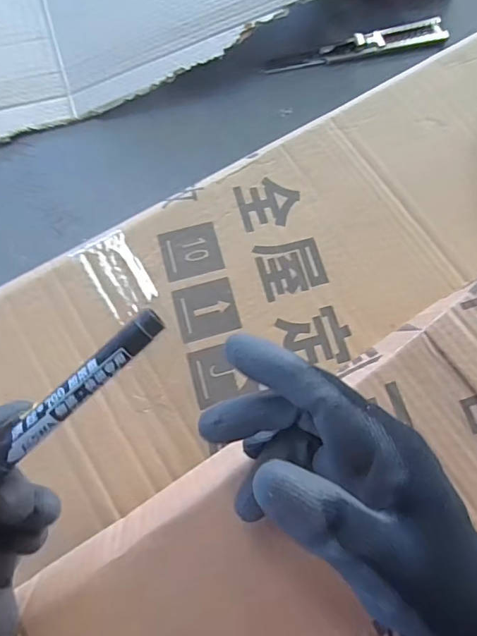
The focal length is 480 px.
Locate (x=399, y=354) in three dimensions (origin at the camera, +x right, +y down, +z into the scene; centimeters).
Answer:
(9.5, 2.1, 28.2)

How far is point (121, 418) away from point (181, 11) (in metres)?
0.416

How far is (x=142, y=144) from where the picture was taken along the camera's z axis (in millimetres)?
470

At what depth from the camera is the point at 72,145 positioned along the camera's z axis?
0.465m

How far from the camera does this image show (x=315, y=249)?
36.8 centimetres

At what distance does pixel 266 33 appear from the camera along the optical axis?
50.7cm

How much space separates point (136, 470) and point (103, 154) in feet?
1.002

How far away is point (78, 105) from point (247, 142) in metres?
0.174

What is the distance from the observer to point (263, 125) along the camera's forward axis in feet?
1.556

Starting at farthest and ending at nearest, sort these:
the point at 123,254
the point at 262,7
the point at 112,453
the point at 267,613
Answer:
the point at 262,7, the point at 123,254, the point at 112,453, the point at 267,613

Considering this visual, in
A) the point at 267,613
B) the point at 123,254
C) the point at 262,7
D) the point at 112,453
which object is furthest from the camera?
the point at 262,7

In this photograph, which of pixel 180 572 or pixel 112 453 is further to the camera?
pixel 112 453

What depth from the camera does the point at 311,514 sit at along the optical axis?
174mm

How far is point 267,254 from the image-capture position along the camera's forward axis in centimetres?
36.5

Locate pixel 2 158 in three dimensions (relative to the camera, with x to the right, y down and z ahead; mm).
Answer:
(-230, -156, 462)

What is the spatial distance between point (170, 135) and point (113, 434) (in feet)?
0.989

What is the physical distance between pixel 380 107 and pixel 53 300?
1.029 feet

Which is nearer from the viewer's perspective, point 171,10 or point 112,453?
point 112,453

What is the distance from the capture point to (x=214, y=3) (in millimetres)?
476

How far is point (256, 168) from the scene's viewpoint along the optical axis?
1.272 feet

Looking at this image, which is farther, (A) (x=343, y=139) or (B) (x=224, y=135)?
(B) (x=224, y=135)

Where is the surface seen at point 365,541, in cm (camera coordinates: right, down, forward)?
(4.6, 8.0, 17.4)

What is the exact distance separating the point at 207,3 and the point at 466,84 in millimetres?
271
